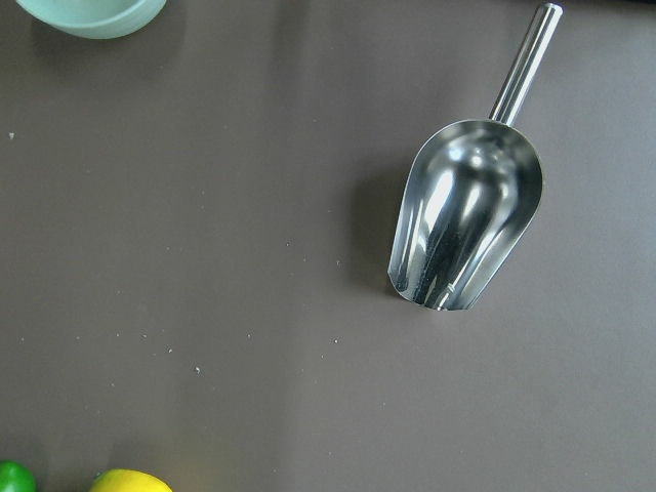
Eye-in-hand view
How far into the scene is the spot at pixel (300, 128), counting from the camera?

The camera is 395 millimetres from the spot at pixel (300, 128).

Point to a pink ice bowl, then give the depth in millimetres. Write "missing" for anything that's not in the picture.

missing

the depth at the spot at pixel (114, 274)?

About 389 millimetres from the camera.

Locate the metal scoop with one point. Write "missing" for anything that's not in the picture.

(467, 209)

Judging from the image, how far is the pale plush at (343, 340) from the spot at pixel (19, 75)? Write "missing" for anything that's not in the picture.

missing

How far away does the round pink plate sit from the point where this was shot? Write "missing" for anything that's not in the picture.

missing

